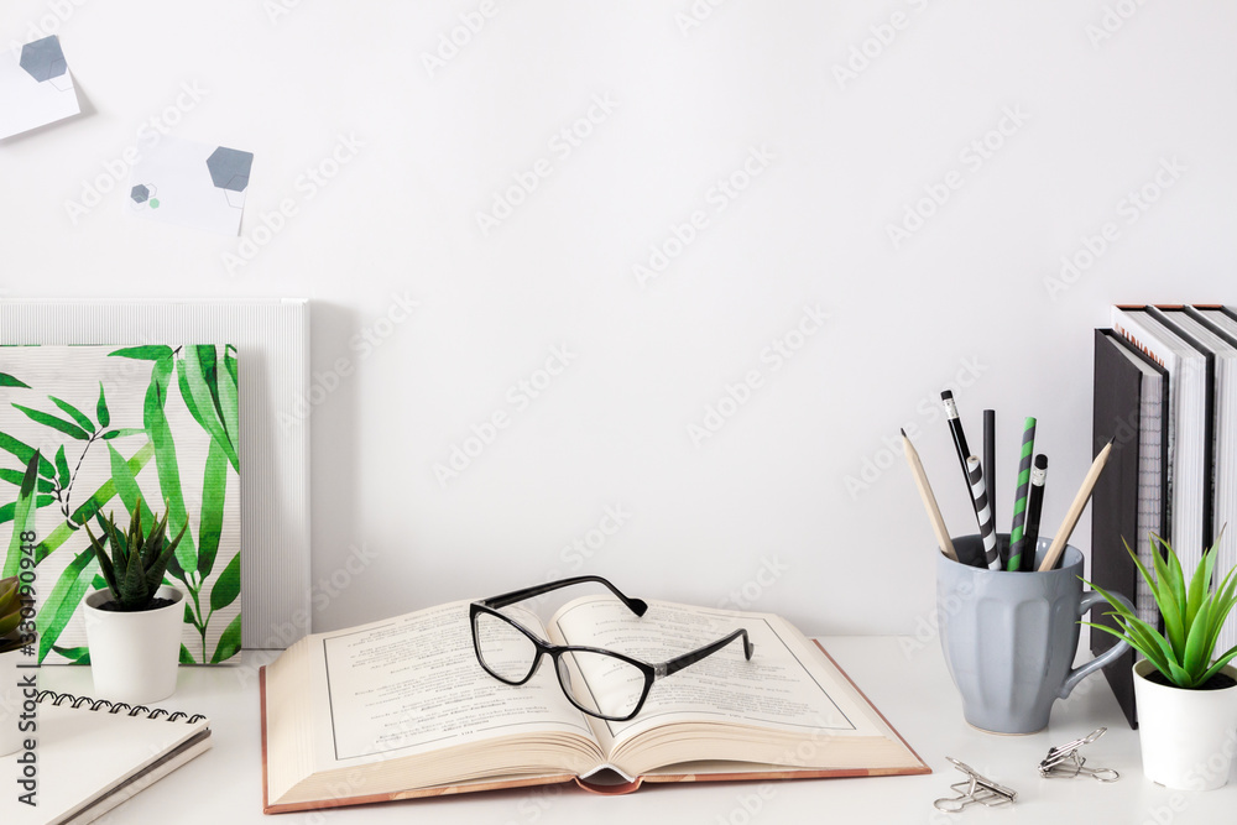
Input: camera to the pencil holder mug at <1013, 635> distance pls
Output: 66.8 cm
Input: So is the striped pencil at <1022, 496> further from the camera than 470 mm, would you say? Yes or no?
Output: yes
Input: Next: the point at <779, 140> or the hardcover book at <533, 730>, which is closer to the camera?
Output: the hardcover book at <533, 730>
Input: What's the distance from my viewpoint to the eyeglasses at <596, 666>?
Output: 70.5 cm
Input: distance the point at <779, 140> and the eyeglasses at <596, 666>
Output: 34.3 cm
